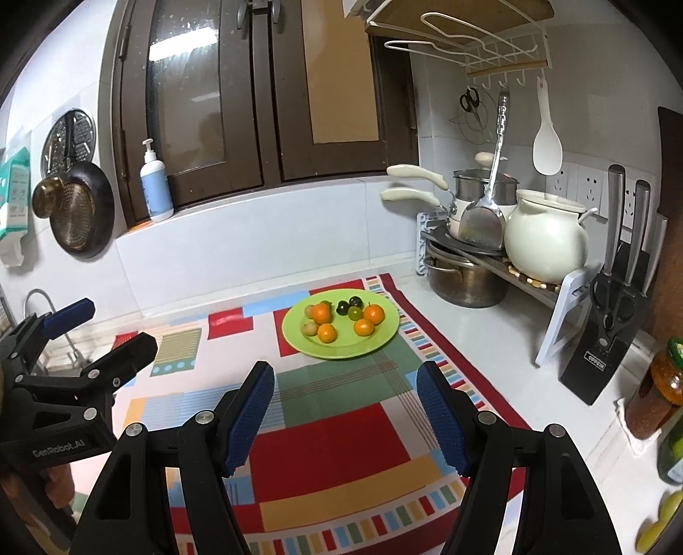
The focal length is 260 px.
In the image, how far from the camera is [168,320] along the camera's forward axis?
0.526 metres

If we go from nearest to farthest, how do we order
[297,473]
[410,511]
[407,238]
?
1. [410,511]
2. [297,473]
3. [407,238]

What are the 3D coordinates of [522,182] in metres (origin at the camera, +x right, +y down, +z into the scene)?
(0.416, -0.260, 0.476)

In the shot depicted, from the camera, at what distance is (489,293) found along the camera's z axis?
0.497 m

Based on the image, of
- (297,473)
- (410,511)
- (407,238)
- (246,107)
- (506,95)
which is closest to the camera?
(410,511)

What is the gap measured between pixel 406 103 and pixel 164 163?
617 mm

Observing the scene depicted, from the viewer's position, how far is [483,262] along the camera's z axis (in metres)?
0.427

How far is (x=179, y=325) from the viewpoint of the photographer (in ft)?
1.718

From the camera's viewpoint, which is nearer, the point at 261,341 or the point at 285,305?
the point at 261,341

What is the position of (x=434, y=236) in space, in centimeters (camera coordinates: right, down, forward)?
(19.6, -12.5, 54.8)

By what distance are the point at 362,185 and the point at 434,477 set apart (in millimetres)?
554

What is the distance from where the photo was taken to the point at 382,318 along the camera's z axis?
1.577 ft

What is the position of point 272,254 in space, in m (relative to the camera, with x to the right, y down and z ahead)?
(-0.160, -0.085, 0.562)

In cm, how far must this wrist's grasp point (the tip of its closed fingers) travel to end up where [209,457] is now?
8.3

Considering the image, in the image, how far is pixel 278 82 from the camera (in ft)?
1.438

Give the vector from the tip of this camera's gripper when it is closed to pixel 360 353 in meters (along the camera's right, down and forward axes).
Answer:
(0.024, 0.060, 0.282)

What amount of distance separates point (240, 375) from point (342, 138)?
56.1cm

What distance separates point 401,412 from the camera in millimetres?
324

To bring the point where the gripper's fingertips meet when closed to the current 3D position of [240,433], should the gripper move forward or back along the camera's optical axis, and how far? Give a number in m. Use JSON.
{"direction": "back", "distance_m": 0.054}

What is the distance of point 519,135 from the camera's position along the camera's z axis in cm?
43.1

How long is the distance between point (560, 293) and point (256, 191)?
0.608 metres

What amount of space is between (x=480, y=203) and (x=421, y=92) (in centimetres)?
35.7

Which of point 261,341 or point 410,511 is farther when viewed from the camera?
point 261,341

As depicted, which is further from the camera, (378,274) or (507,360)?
(378,274)

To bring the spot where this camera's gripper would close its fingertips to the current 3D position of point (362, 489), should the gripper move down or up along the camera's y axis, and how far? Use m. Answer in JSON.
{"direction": "down", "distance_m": 0.181}

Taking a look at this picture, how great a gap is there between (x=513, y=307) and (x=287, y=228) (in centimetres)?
53.2

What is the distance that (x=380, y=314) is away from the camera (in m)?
0.478
